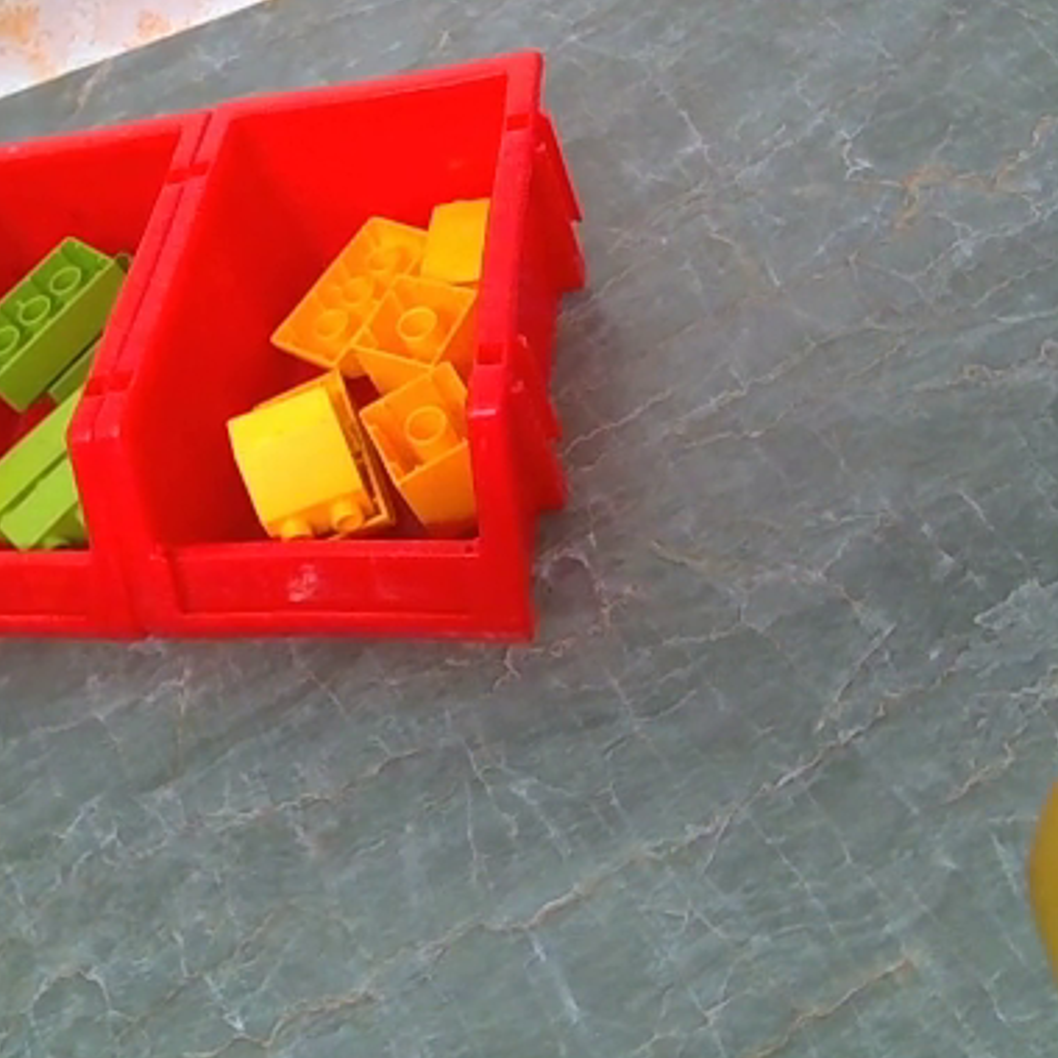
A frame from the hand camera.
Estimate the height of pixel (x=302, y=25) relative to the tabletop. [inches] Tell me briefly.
Measured up from the tabletop, pixel (x=302, y=25) is at 0.0 inches.
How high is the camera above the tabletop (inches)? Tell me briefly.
The camera is 11.4 inches above the tabletop.
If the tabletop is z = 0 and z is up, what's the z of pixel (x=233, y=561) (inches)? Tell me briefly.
Pixel (x=233, y=561) is 1.9 inches above the tabletop.
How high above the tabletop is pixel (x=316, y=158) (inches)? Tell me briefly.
Relative to the tabletop, the height of pixel (x=316, y=158) is 2.2 inches.
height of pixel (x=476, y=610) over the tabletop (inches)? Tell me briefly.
Relative to the tabletop, the height of pixel (x=476, y=610) is 1.5 inches.
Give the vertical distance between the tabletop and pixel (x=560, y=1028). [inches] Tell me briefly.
Measured up from the tabletop, pixel (x=560, y=1028) is at 0.0 inches.
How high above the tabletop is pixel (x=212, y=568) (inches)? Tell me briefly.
Relative to the tabletop, the height of pixel (x=212, y=568) is 1.9 inches.
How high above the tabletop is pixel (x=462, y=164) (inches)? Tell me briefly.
Relative to the tabletop, the height of pixel (x=462, y=164) is 1.9 inches.
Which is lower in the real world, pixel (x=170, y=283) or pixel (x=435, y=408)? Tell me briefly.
The one that's lower is pixel (x=435, y=408).
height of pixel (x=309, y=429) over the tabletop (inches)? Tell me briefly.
Relative to the tabletop, the height of pixel (x=309, y=429) is 2.2 inches.
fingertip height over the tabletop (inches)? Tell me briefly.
The tool tip's height over the tabletop is 7.8 inches.
